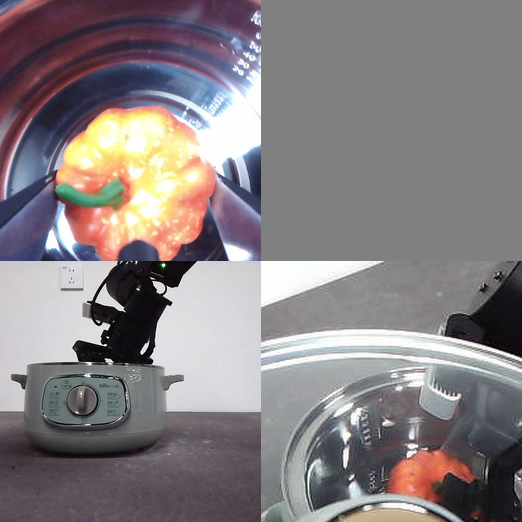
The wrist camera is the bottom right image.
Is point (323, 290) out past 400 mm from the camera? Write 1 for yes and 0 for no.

1

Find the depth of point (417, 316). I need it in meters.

About 0.846 m.

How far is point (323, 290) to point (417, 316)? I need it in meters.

Somewhere around 0.173 m.

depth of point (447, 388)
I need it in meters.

0.213 m or so.

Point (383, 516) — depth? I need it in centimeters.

It's about 11.1 cm away.

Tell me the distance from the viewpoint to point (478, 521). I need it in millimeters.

About 223 mm.

